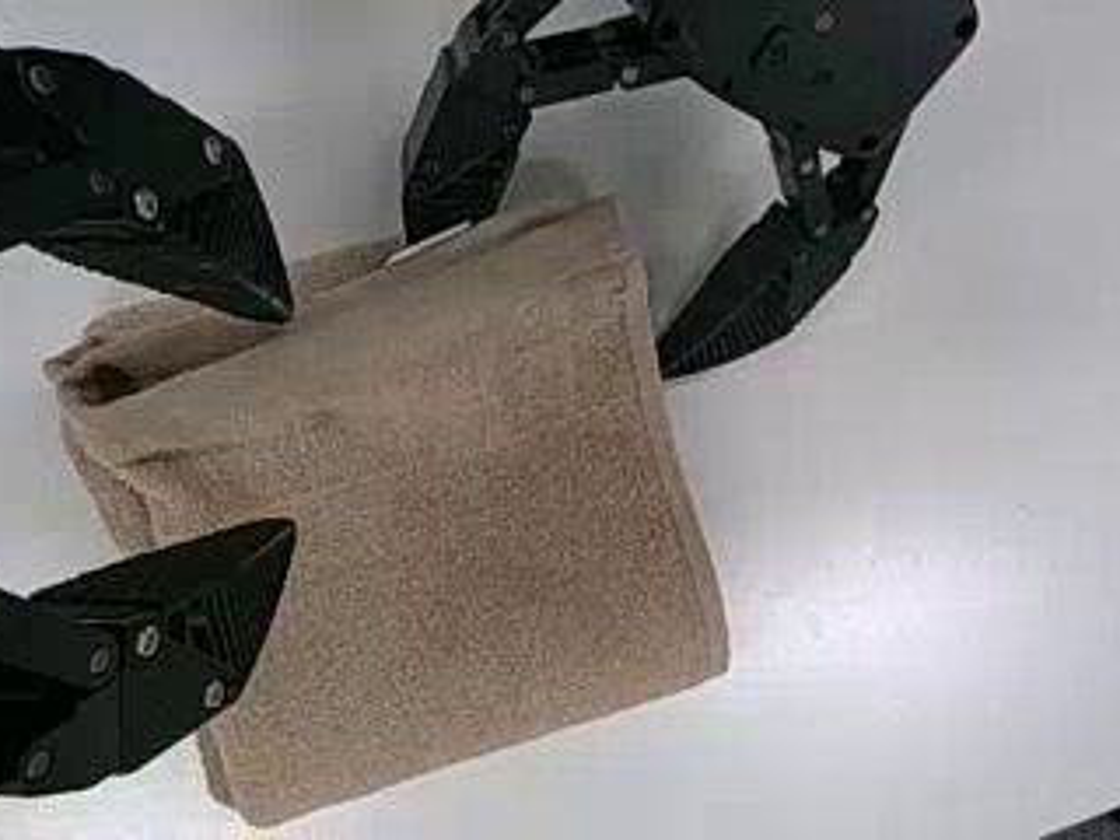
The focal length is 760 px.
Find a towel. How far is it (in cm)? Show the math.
Pixel: (470, 540)
Opposite edges: (335, 283), (463, 756)
Size in the image = √((463 − 335)² + (756 − 283)²) = 490 px
Real size ≈ 16.7 cm
Depth = focal length × real size ÷ size in the image = 760 × 16.7 ÷ 490 = 25.9 cm
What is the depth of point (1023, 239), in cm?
33.7
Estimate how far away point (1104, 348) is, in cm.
36.2
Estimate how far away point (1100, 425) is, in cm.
37.1
